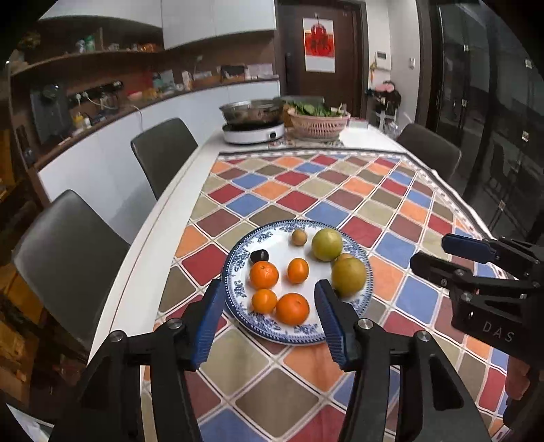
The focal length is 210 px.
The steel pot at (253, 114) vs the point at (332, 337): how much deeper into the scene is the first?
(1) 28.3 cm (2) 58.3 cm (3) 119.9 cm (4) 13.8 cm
(2) 58.3 cm

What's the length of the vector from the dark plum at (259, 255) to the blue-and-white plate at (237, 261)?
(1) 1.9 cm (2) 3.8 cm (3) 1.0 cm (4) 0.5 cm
(2) 3.8 cm

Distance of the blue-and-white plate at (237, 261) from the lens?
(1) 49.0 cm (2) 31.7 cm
(2) 31.7 cm

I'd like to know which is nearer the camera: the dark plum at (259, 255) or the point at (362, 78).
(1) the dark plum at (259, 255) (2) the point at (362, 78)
(1) the dark plum at (259, 255)

